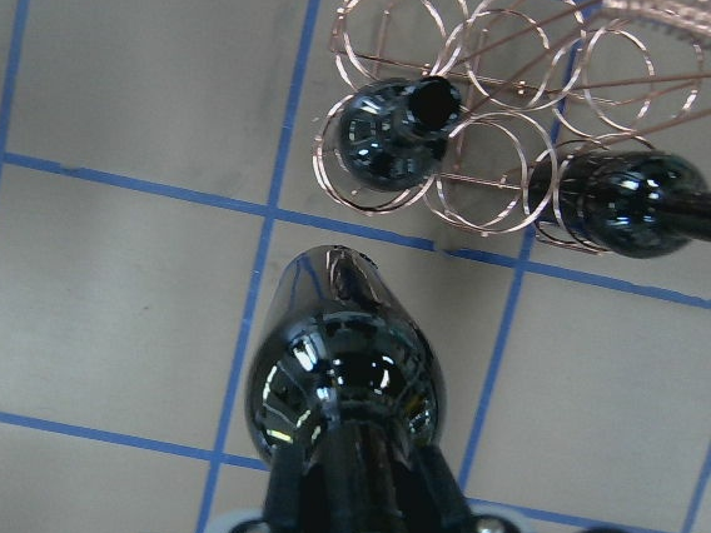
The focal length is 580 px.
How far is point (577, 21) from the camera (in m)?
0.508
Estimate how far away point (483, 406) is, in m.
0.550
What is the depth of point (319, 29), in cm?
50.1
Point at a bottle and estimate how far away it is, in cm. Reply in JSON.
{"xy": [398, 121], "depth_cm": 28.9}
